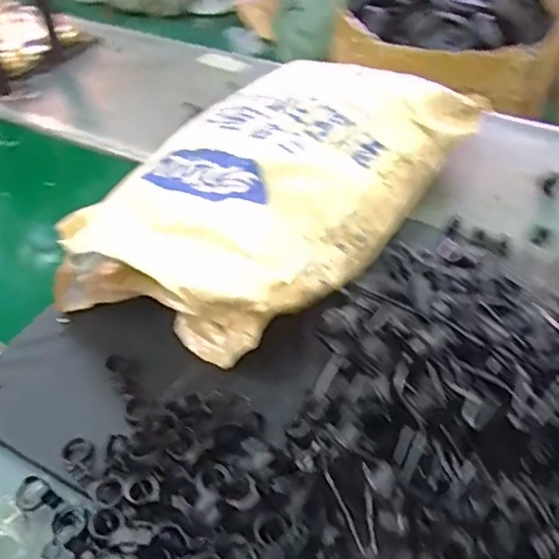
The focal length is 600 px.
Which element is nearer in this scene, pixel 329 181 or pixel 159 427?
pixel 159 427

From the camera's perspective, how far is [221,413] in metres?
0.82

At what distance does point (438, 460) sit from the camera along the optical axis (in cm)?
69.4

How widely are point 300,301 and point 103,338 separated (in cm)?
34.4

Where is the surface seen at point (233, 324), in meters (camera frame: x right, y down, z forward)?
(-0.059, 0.058, 0.767)

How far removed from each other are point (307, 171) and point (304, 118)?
138 millimetres

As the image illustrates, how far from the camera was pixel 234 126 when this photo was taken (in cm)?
100.1

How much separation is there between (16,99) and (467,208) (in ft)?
3.76

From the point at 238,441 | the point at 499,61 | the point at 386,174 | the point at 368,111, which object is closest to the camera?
the point at 238,441

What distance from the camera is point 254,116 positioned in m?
1.00

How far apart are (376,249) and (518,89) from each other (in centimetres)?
82.6

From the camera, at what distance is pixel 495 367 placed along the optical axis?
0.77 metres

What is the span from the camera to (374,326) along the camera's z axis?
71.9 cm

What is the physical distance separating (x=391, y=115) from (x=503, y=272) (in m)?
0.44

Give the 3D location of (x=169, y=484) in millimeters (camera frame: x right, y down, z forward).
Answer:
(-136, 253, 742)

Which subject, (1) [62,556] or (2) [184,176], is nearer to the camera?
(1) [62,556]

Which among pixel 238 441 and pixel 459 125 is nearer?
pixel 238 441

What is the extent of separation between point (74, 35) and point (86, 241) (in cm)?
95.1

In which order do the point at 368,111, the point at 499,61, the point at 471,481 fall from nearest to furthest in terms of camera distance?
the point at 471,481, the point at 368,111, the point at 499,61

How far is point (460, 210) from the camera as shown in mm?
1146

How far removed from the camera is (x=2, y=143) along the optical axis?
58.04 inches

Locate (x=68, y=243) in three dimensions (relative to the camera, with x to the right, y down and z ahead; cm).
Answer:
(-34.9, -6.0, 99.4)

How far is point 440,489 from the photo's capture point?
68.9 cm
